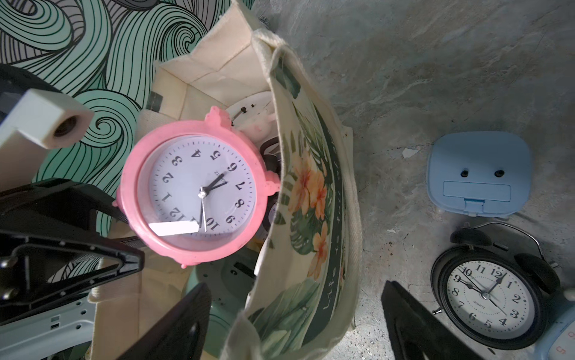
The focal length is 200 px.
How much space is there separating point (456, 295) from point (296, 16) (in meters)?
0.60

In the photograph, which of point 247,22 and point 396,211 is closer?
point 247,22

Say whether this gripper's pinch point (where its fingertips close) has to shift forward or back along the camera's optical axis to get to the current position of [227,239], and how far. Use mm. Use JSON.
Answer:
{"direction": "forward", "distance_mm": 59}

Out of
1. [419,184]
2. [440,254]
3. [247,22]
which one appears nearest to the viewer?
[247,22]

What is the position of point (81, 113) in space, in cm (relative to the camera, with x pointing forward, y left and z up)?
(15.8, 16.7, 4.7)

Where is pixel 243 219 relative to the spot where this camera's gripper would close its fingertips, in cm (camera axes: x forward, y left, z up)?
(6.3, 3.9, 2.1)

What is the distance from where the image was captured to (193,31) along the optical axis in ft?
1.85

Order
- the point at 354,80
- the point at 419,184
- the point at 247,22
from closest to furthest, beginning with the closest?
the point at 247,22 < the point at 419,184 < the point at 354,80

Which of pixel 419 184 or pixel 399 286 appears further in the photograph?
pixel 419 184

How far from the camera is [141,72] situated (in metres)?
0.51

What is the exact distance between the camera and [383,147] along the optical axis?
32.6 centimetres

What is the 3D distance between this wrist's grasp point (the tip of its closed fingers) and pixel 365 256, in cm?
24.4

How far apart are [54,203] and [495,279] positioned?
41.9 centimetres

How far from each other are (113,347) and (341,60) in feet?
1.59

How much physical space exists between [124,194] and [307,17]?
0.52m

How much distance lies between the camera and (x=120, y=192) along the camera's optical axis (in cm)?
14.7

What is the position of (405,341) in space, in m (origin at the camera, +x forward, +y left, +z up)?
(0.080, -0.045, -0.060)

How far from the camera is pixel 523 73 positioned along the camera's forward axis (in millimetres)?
260

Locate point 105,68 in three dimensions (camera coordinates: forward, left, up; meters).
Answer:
(0.464, 0.432, 0.235)

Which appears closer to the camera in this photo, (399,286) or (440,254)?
(399,286)

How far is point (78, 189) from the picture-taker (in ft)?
0.56

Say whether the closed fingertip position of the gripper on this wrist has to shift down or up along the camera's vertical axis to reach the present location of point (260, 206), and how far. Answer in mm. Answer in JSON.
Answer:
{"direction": "up", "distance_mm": 30}

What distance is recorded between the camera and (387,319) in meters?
0.10

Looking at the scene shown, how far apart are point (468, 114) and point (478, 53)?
0.290ft

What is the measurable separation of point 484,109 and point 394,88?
0.12m

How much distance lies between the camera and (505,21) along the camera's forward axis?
0.925 ft

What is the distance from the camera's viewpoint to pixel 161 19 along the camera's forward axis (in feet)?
1.65
